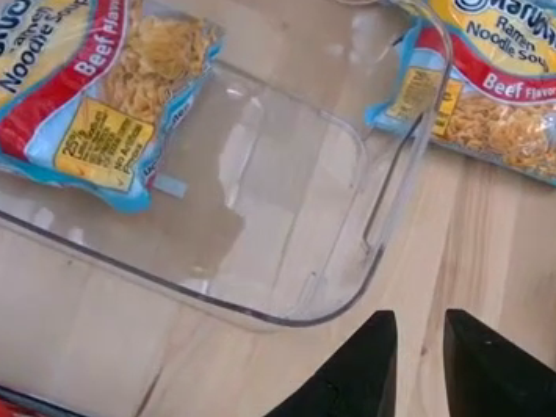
- If I'm looking through this camera, how far away is the surface at x=483, y=203, in cm?
= 33
- Need depth of the surface at x=226, y=282 from the camera. Use cm.
= 29
- How far are the surface at x=483, y=203 and the surface at x=49, y=377 from each other, in cm?
= 27
